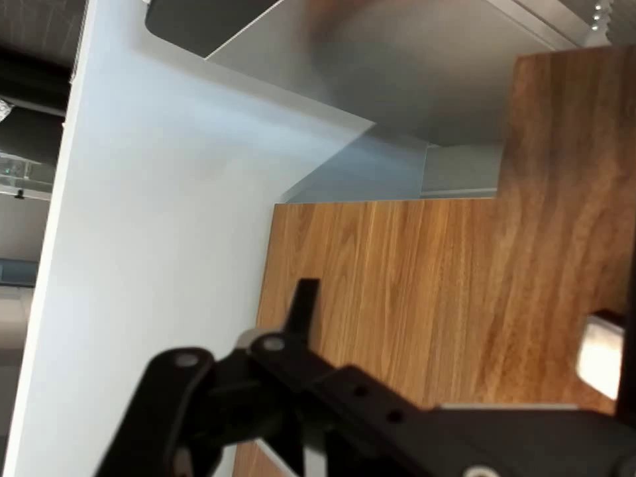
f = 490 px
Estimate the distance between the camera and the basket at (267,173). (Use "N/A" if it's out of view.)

N/A

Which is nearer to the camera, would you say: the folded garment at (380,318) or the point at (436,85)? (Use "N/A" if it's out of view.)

N/A

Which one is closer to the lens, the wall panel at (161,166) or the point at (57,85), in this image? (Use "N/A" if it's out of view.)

The wall panel at (161,166)

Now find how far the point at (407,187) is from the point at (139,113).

About 52.7 cm

